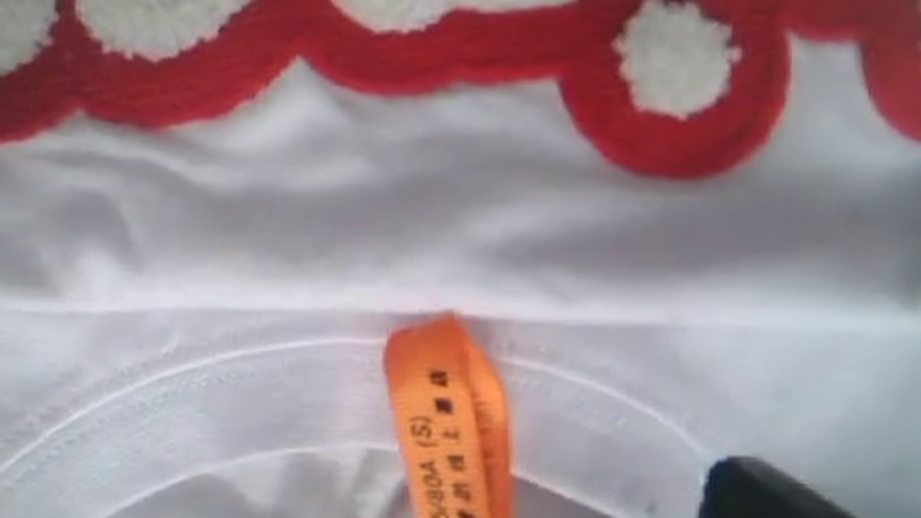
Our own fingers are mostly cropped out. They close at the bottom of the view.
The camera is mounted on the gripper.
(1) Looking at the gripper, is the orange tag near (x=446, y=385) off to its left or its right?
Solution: It's right for the orange tag near (x=446, y=385).
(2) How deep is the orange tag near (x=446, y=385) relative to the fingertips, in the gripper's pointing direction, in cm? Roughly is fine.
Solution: Looks like 4 centimeters.
